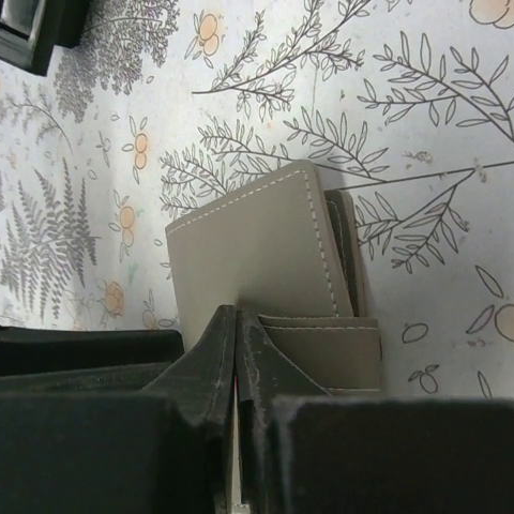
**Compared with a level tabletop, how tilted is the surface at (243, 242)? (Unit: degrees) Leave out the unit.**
7

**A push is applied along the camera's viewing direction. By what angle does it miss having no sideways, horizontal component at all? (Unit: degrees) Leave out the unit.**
43

